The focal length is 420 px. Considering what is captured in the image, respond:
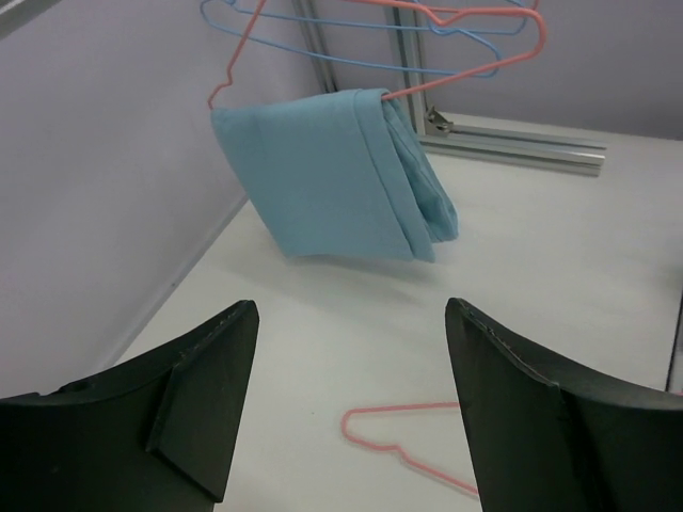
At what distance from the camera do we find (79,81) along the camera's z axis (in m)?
0.54

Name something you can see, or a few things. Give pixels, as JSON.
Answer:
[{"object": "hanger", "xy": [397, 437]}]

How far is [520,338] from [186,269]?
0.75 metres

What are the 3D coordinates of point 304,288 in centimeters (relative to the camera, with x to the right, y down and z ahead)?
(-6.7, 5.0, 66.2)

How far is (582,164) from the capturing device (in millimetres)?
646

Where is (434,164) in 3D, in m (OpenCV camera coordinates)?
(0.158, -0.166, 0.751)

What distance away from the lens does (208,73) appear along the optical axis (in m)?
0.71

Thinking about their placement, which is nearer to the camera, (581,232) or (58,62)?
(58,62)

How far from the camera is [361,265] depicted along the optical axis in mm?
661

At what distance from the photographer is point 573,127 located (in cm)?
76.0

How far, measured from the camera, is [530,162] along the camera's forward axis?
27.04 inches

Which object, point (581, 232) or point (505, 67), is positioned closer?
point (581, 232)

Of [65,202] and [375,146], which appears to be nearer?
[375,146]

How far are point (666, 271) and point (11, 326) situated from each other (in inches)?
34.21

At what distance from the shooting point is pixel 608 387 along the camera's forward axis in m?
0.07

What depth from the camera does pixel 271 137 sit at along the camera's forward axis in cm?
48.4

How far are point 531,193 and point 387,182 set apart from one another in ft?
1.05

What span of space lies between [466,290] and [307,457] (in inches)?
11.97
